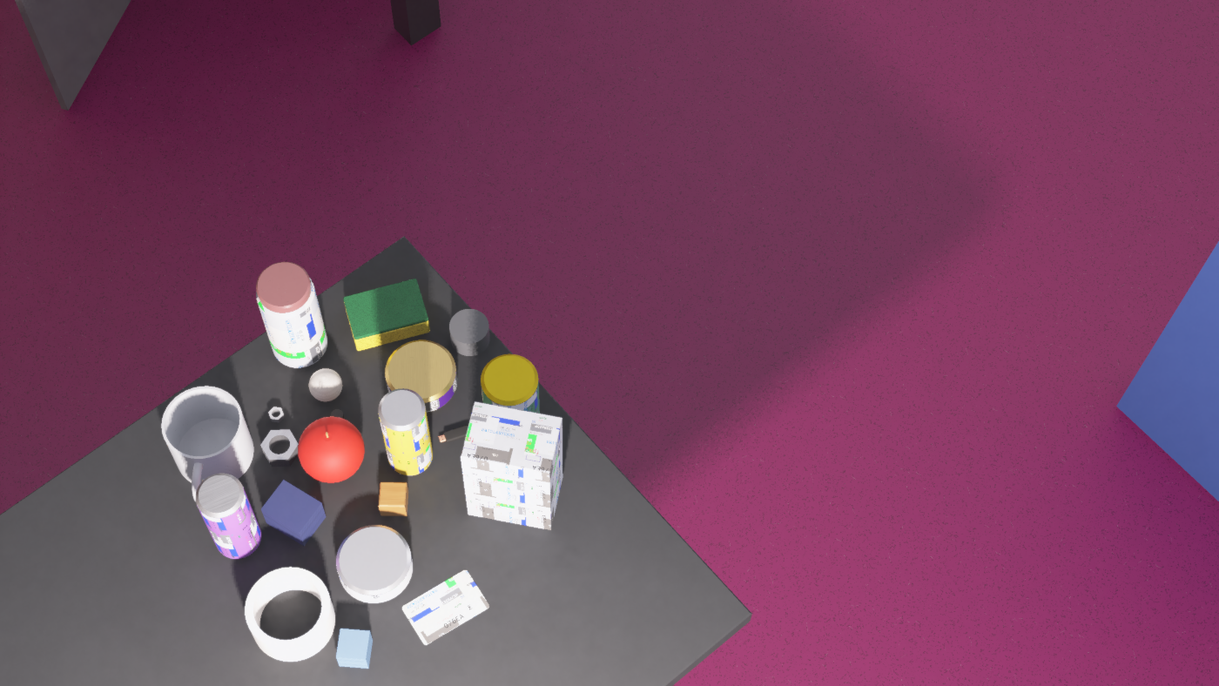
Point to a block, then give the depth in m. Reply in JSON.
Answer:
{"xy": [293, 513], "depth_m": 2.070}

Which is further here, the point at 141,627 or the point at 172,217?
the point at 172,217

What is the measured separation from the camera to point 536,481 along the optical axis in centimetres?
199.2

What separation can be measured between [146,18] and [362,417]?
1.66m

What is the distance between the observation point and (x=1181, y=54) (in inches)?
139.52

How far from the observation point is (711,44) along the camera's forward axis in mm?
3533

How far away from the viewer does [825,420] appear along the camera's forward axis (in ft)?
10.37

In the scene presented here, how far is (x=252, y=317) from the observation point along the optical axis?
3235mm

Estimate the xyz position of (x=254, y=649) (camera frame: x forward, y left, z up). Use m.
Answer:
(2.039, 0.400, -0.346)

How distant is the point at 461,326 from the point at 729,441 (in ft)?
3.40

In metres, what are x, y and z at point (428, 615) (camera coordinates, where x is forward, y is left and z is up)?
(2.061, 0.206, -0.310)

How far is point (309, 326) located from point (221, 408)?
14.5cm

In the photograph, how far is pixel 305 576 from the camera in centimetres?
203.0

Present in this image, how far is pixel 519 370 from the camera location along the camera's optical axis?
6.797 ft

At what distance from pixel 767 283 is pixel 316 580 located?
1451 millimetres

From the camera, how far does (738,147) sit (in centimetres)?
342.3

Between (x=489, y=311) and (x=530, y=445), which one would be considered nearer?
(x=530, y=445)

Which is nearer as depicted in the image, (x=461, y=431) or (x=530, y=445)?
(x=530, y=445)
